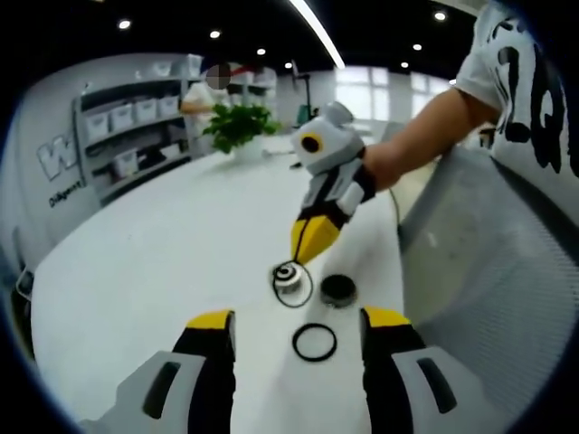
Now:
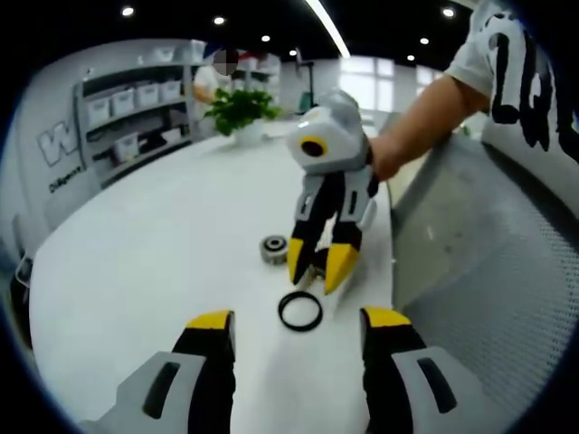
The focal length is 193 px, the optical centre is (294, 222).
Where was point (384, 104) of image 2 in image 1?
[381, 113]
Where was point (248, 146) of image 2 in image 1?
[248, 164]
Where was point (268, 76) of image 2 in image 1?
[265, 90]
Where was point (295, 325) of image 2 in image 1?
[309, 356]
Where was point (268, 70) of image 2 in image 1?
[265, 83]
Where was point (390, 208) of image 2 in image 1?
[397, 223]
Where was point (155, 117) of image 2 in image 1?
[153, 132]
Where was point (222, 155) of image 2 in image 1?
[222, 172]
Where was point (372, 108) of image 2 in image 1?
[368, 117]
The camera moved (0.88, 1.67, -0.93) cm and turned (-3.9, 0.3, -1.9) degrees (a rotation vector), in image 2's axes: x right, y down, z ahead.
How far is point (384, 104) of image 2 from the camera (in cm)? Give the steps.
In image 1: (381, 113)
Lens distortion: too large to triangulate
Estimated depth ≈ 371.7 cm
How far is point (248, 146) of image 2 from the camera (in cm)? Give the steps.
In image 1: (248, 164)
Lens distortion: too large to triangulate
Estimated depth ≈ 84.0 cm
